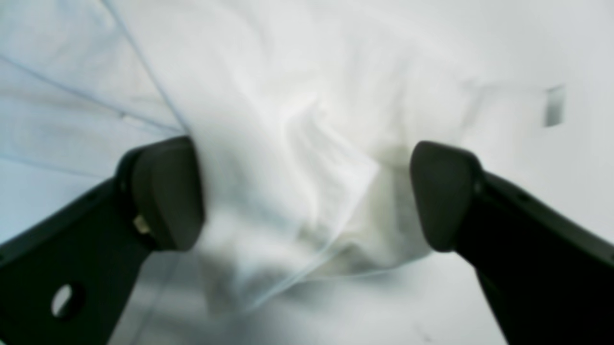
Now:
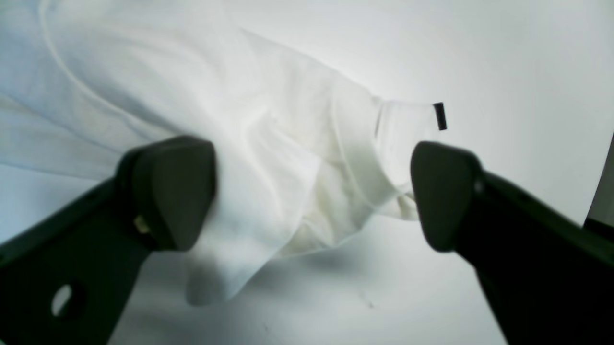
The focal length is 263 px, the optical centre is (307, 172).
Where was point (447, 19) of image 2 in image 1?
out of view
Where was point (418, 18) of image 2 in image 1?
out of view
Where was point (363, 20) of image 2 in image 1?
out of view
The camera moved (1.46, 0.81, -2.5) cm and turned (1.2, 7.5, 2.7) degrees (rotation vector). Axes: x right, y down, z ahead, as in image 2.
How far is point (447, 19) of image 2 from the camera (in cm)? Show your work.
Same point in image 1: out of view, so can't triangulate
Estimated depth ≈ 19.5 cm
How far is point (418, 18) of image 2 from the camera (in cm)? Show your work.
Same point in image 1: out of view, so can't triangulate
Estimated depth ≈ 19.2 cm
